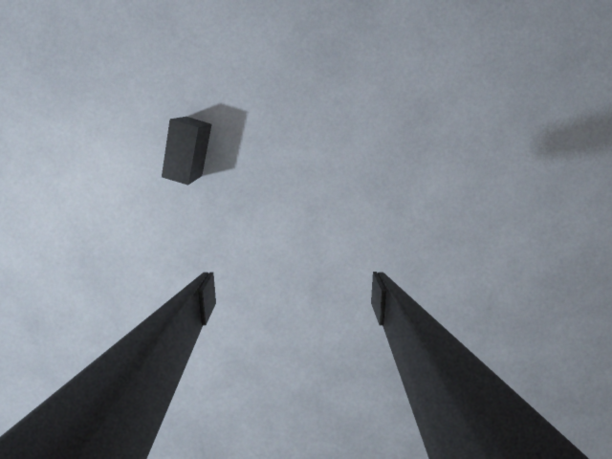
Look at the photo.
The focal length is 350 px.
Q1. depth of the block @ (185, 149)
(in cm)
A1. 26.2

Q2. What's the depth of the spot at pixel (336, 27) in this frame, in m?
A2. 0.258

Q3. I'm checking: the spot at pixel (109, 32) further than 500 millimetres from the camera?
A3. no

